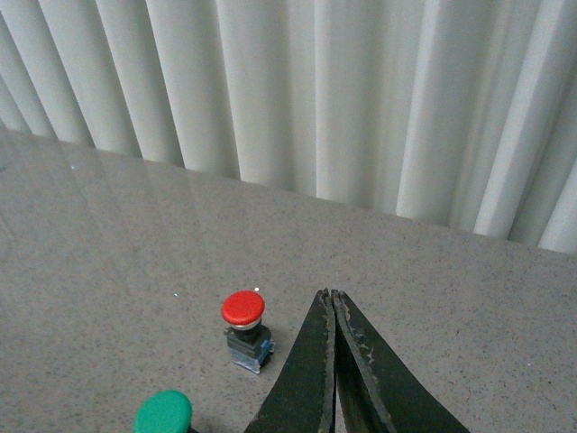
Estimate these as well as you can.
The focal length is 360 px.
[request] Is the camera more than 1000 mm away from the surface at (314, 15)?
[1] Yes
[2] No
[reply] 2
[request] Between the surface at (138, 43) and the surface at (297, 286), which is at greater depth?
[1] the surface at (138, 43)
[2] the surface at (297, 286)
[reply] 1
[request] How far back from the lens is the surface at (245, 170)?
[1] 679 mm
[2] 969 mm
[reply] 1
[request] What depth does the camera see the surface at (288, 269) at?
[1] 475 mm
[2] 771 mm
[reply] 1
